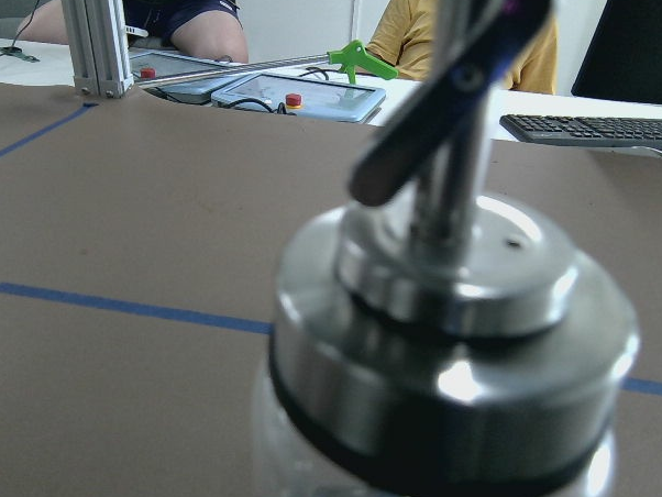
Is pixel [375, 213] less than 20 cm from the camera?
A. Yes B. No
A
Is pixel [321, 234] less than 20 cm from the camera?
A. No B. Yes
B
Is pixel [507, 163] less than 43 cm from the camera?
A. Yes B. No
B
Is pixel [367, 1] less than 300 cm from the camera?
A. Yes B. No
A
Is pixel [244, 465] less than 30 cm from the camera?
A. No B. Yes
B
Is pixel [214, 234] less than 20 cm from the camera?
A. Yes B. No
B
